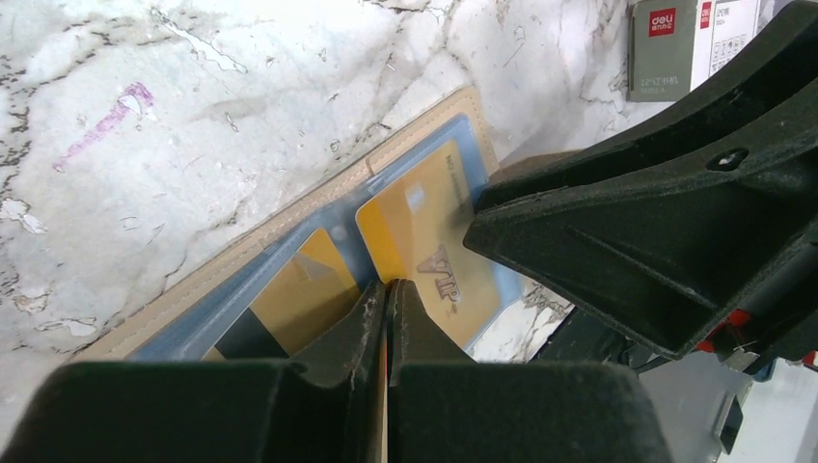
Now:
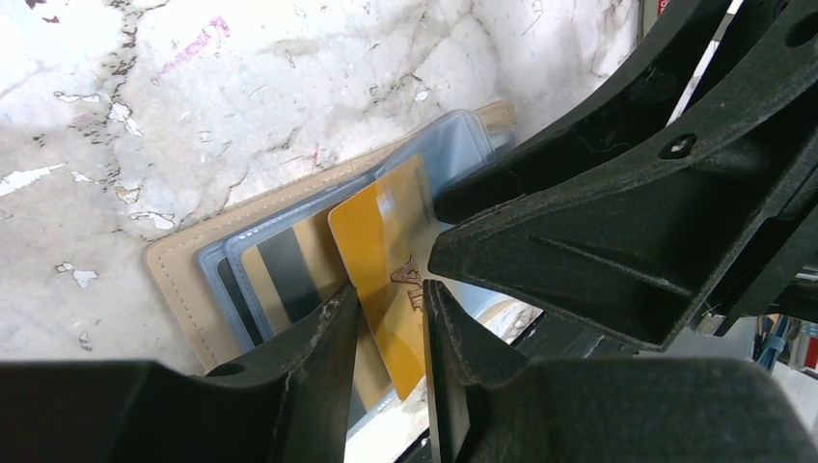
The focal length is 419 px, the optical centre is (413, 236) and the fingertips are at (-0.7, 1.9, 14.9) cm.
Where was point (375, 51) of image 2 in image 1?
[335, 102]
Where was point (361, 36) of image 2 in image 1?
[317, 87]
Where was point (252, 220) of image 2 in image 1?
[191, 302]
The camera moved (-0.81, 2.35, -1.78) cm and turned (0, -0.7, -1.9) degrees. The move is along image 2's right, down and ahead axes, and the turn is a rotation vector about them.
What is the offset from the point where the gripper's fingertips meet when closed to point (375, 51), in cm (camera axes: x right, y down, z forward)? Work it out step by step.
In image 1: (335, 102)
Lens distortion: small
With the camera's turn undone = (335, 102) rotated by (0, 0.7, 1.9) degrees = (345, 100)
Disparity in y = 100 - 51 = 49 px
Pixels from centre = 100 - 236 = -136 px
Depth = (focal length * move down - pixels from centre * move ahead) / disparity = (419 * 2.35 - (-136) * (-1.78)) / 49 = (984.65 - 242.08) / 49 = 742.57 / 49 = 15.2 cm
Right of the camera = (x - centre x) * depth / focal length = (375 - 413) * 15.2 / 419 = -1.4 cm
Down from the camera = (y - centre y) * depth / focal length = (51 - 236) * 15.2 / 419 = -6.7 cm
From the fingertips = (right, down, depth) - fingertips = (-1.4, -6.7, 15.2) - (-0.7, 1.9, 14.9) = (-0.7, -8.6, 0.3) cm
Would closing now pinch that exact spot? no
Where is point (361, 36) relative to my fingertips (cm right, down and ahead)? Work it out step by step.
In image 1: (317, 87)
Lens distortion: small
With the camera's turn undone = (317, 87) rotated by (0, 0.7, 1.9) degrees = (327, 84)
Disparity in y = 84 - 36 = 48 px
Pixels from centre = 84 - 236 = -152 px
Depth = (focal length * move down - pixels from centre * move ahead) / disparity = (419 * 2.35 - (-152) * (-1.78)) / 48 = (984.65 - 270.56) / 48 = 714.09 / 48 = 14.9 cm
Right of the camera = (x - centre x) * depth / focal length = (361 - 413) * 14.9 / 419 = -1.8 cm
Down from the camera = (y - centre y) * depth / focal length = (36 - 236) * 14.9 / 419 = -7.1 cm
From the fingertips = (right, down, depth) - fingertips = (-1.8, -7.1, 14.9) - (-0.7, 1.9, 14.9) = (-1.1, -9.0, 0.0) cm
Would closing now pinch that exact spot? no
